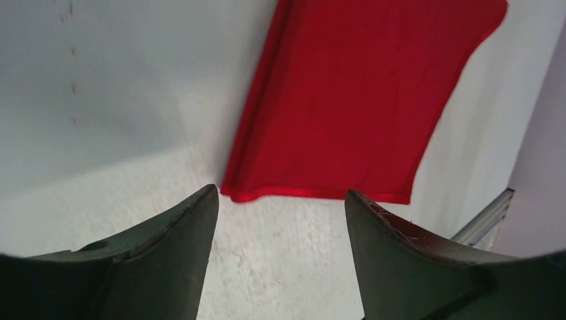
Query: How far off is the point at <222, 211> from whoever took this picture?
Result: about 19.4cm
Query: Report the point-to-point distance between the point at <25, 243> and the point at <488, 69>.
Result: about 45.9cm
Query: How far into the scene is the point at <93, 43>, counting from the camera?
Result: about 12.2cm
